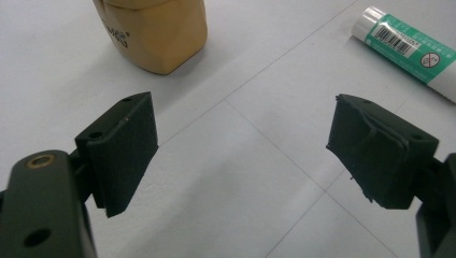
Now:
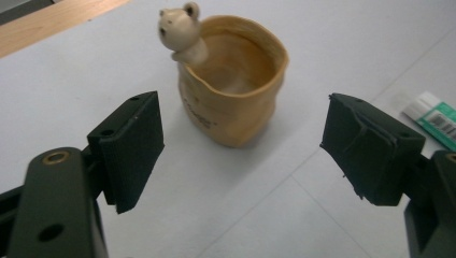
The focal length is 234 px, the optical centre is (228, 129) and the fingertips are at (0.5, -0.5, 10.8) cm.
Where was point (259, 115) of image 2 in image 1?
[177, 24]
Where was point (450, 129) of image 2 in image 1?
[396, 41]
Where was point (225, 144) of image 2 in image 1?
[152, 71]
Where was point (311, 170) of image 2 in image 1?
[247, 94]
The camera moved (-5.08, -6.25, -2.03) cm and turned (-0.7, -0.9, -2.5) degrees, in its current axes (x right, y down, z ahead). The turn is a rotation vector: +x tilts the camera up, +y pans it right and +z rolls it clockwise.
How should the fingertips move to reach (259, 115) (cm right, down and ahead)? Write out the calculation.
Same point in image 1: (177, 24)
Lens distortion: small
Without the rotation = (177, 24) rotated by (0.7, 0.9, 2.5) degrees = (185, 19)
Shift in y = 19 - 115 = -96 px
Pixels from centre = 19 - 129 = -110 px
Depth = (focal length * move down - pixels from centre * move ahead) / shift = (234 * (-6.25) - (-110) * (-2.03)) / (-96) = (-1462.5 - 223.3) / (-96) = -1685.8 / (-96) = 17.6 cm
Right of the camera = (x - centre x) * depth / focal length = (259 - 228) * 17.6 / 234 = 2.3 cm
Down from the camera = (y - centre y) * depth / focal length = (115 - 129) * 17.6 / 234 = -1.1 cm
From the fingertips = (right, down, depth) - fingertips = (2.3, -1.1, 17.6) - (0.5, -0.5, 10.8) = (1.8, -0.6, 6.8) cm
Would closing now pinch that exact spot? no
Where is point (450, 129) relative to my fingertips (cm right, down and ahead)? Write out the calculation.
Same point in image 1: (396, 41)
Lens distortion: small
Without the rotation = (396, 41) rotated by (0.7, 0.9, 2.5) degrees = (406, 44)
Shift in y = 44 - 129 = -85 px
Pixels from centre = 44 - 129 = -85 px
Depth = (focal length * move down - pixels from centre * move ahead) / shift = (234 * (-6.25) - (-85) * (-2.03)) / (-85) = (-1462.5 - 172.55) / (-85) = -1635.05 / (-85) = 19.2 cm
Right of the camera ~ 18.4 cm
Down from the camera ~ 0.0 cm
From the fingertips = (right, down, depth) - fingertips = (18.4, 0.0, 19.2) - (0.5, -0.5, 10.8) = (17.9, 0.5, 8.4) cm
Would closing now pinch that exact spot? no
